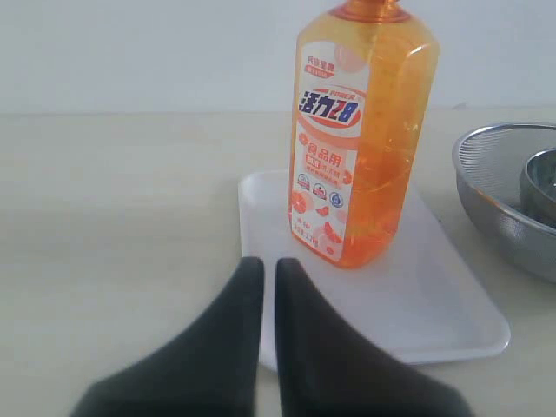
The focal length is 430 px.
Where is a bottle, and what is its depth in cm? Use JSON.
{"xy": [366, 60], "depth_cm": 27.5}
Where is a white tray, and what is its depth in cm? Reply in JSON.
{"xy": [418, 303], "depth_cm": 35.1}
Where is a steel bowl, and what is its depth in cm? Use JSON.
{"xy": [491, 155], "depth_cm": 45.1}
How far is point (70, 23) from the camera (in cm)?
58.2
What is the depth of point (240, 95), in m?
0.656
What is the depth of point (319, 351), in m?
0.070
